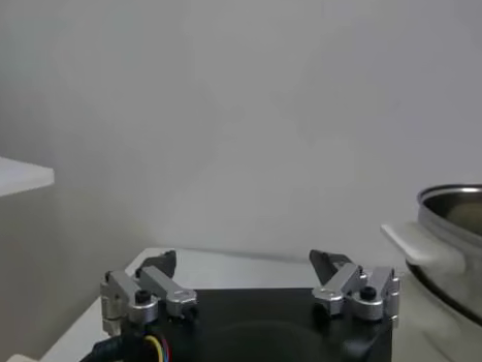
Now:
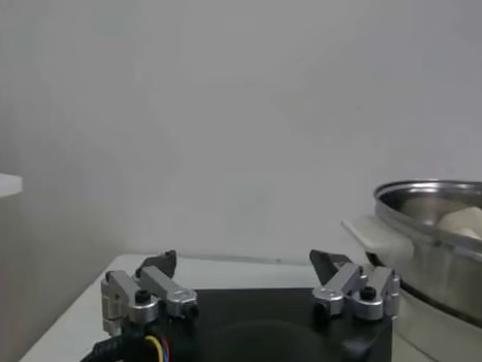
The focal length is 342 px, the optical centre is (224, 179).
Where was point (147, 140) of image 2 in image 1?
[176, 133]
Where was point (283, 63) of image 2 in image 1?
[319, 55]
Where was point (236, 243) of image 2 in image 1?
[264, 241]
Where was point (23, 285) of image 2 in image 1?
[54, 273]
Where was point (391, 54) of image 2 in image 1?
[439, 45]
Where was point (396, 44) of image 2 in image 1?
[446, 35]
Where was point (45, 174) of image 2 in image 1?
[77, 165]
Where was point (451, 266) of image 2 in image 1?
out of view
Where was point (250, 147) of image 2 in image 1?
[281, 143]
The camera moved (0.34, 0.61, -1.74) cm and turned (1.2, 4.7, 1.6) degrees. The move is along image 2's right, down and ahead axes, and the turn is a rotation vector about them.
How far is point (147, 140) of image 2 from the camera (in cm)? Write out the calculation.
Match in image 1: (176, 133)
Lens distortion: small
Without the rotation = (176, 133) rotated by (-1.2, -4.7, -1.6) degrees = (146, 141)
Shift in x = 146 - 147 = -1 px, too small to triangulate
Depth ≈ 69.2 cm
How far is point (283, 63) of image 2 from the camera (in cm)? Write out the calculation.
Match in image 1: (319, 55)
Lens distortion: small
Without the rotation = (319, 55) rotated by (-1.2, -4.7, -1.6) degrees = (286, 63)
Shift in x = 286 - 283 = 3 px, too small to triangulate
Depth ≈ 62.8 cm
